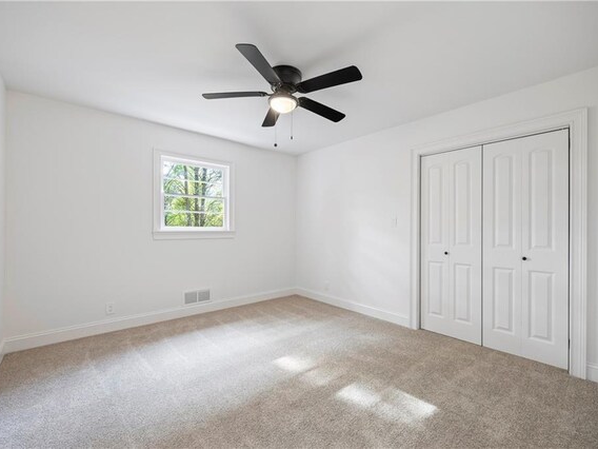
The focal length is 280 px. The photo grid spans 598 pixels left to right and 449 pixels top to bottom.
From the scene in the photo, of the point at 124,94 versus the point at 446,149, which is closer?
the point at 124,94

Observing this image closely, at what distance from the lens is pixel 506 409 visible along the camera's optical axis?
199 cm

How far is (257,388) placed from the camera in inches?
85.3

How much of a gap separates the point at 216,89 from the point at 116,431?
277cm

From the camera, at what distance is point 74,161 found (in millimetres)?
3011

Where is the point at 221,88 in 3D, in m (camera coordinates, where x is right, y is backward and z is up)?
(-0.74, -2.65, 1.30)

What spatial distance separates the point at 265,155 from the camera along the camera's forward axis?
479cm

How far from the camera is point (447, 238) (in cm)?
332

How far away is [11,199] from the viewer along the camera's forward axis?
268 cm

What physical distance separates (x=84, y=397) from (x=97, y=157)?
2.46m

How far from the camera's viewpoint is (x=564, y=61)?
90.7 inches

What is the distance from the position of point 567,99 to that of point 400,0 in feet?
6.33

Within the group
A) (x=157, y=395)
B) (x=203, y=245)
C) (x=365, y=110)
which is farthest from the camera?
(x=203, y=245)

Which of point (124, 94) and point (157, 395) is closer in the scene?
point (157, 395)

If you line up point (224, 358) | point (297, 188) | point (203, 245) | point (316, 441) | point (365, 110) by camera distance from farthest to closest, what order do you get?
point (297, 188)
point (203, 245)
point (365, 110)
point (224, 358)
point (316, 441)

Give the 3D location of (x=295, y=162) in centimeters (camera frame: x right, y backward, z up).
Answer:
(-8, -522, 114)

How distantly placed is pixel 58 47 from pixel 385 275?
158 inches

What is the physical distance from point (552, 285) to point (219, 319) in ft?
11.8

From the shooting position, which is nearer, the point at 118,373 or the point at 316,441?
the point at 316,441

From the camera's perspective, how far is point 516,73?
2459mm

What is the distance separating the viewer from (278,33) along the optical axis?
1.91 m

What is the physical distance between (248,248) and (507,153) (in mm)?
3531

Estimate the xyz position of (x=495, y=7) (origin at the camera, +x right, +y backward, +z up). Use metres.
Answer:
(1.18, -1.74, 1.31)
